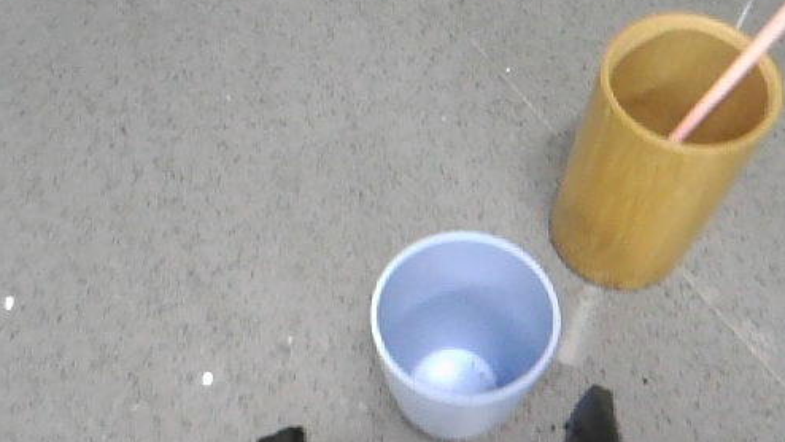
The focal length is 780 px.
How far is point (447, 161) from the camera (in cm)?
47.9
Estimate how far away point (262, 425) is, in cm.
40.4
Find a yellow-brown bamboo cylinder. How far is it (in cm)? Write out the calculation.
Pixel: (639, 194)
Edges: (569, 265), (731, 25)
Size in pixels = √((731 − 569)² + (265 − 25)²) = 290 px
True size ≈ 14.6 cm
Depth = focal length × true size / size in pixels = 780 × 14.6 / 290 = 39.3 cm
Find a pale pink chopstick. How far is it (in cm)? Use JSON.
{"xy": [693, 121], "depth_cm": 37.4}
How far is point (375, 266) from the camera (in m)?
0.446
